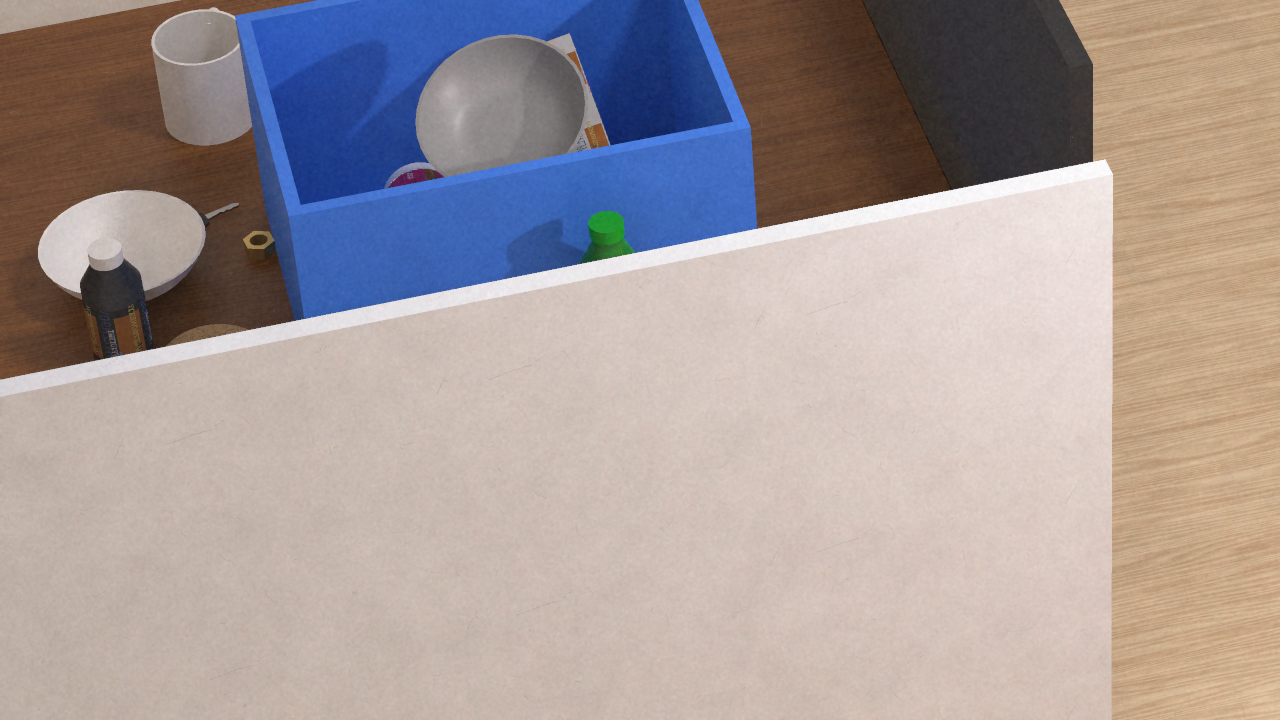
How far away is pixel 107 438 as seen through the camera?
11.057 ft

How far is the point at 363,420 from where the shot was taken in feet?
11.213

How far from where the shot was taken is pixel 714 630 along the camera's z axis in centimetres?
364.9

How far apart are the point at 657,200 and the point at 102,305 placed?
49.8 centimetres

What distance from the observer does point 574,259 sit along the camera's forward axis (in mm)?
3767

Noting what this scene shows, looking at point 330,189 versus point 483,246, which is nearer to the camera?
point 483,246

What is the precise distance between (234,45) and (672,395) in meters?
0.841

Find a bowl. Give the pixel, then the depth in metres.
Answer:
[501,105], 3.831 metres

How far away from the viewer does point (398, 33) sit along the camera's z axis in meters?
3.931

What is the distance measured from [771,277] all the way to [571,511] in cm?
26.7

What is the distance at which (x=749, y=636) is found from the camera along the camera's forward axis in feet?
12.016

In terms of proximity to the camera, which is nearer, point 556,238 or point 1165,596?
point 556,238

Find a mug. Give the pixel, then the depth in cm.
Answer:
(201, 77), 406.5 cm

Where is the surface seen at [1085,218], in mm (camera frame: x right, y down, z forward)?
(352, -112, 3457)

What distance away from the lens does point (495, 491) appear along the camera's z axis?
11.469 ft

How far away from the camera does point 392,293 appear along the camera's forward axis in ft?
12.289

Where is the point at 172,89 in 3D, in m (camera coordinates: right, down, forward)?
(-0.437, -0.253, 4.084)

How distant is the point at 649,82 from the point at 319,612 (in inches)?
28.60

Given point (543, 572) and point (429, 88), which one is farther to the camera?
point (429, 88)
